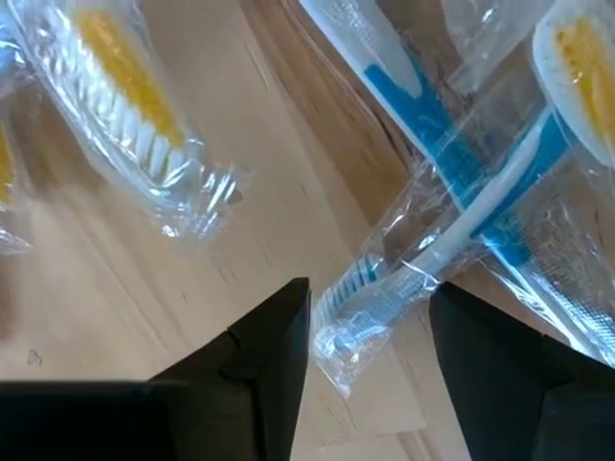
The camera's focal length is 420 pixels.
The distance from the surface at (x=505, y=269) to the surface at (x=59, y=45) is 12.2 centimeters.
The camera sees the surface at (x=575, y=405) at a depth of 4.9 centimeters.
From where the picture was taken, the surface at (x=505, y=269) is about 10.3 centimeters away.
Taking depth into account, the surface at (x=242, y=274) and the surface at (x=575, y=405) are 9.4 centimeters apart.
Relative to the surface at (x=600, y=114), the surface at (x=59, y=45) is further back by 2.3 centimeters.
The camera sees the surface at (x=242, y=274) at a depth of 12.7 centimeters.
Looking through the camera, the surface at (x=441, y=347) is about 9.4 centimeters away.
